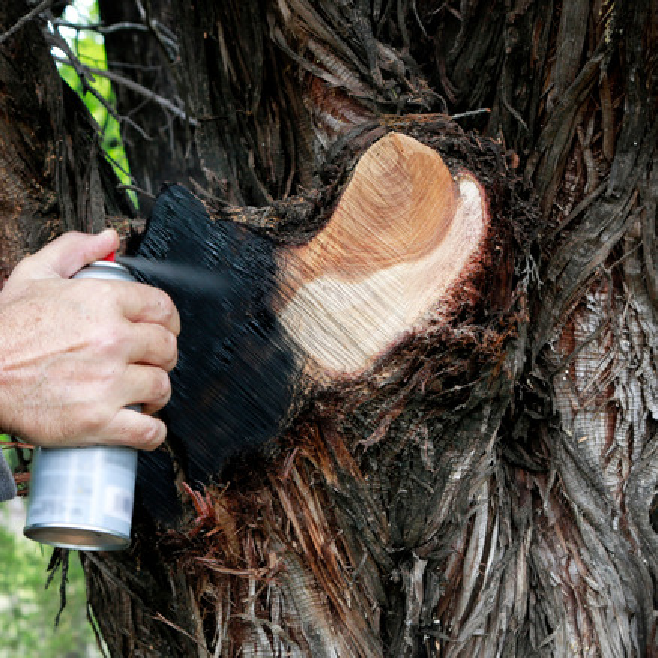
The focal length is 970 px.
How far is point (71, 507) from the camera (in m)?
0.548
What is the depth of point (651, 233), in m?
0.649
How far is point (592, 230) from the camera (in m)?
0.642
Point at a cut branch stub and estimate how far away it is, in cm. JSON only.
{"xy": [302, 302], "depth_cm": 60.0}
